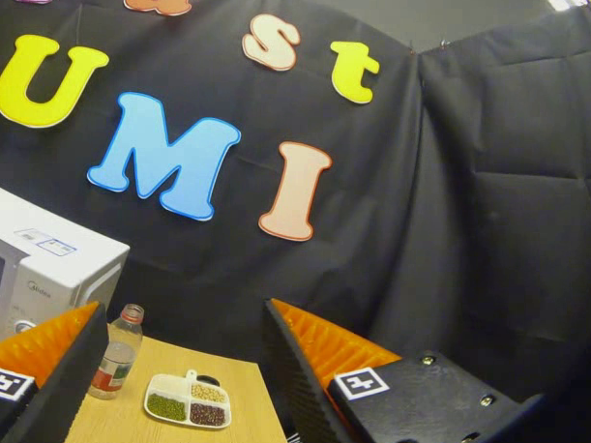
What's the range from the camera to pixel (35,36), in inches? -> 20.8in
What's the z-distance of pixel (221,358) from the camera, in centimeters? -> 73.8cm
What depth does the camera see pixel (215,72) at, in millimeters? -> 764mm
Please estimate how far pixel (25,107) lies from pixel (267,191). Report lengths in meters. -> 0.748m
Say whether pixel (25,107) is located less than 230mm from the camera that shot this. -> no
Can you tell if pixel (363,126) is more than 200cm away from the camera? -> no
